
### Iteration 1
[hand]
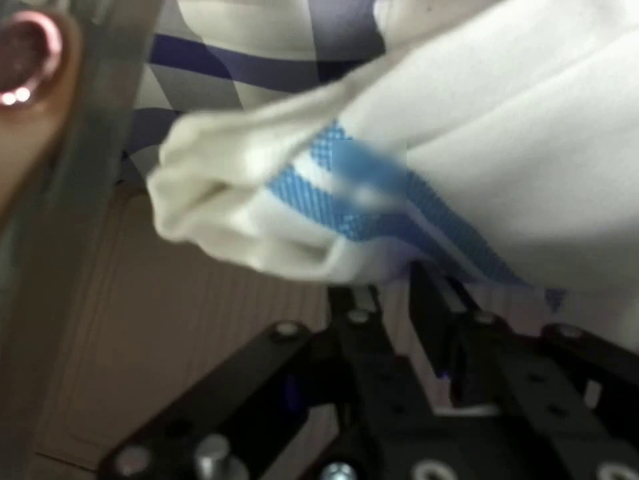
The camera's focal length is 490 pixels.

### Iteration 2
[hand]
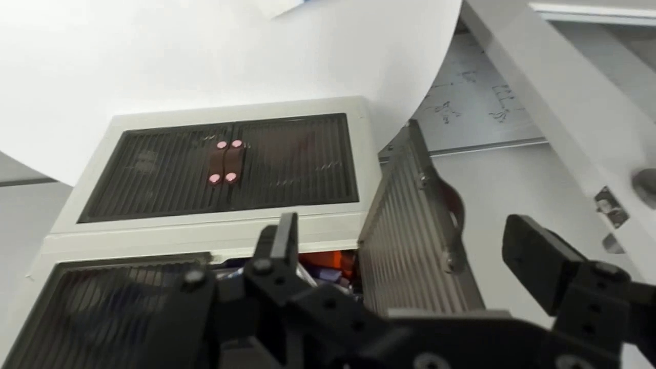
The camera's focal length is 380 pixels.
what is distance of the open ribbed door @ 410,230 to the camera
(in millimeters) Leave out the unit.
303

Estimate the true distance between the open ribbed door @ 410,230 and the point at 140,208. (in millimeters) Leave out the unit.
391

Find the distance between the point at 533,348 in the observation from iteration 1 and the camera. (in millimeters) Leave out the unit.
123

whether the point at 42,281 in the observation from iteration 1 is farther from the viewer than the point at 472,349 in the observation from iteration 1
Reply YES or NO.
NO

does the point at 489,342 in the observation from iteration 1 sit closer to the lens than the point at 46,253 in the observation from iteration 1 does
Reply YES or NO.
NO

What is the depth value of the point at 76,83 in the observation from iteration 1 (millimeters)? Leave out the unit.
74

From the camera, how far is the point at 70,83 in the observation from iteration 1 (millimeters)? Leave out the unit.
74

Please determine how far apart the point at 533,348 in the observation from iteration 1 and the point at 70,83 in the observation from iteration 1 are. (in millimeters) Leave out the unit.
115

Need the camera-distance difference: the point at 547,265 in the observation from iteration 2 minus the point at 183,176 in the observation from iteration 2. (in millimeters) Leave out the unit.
-430

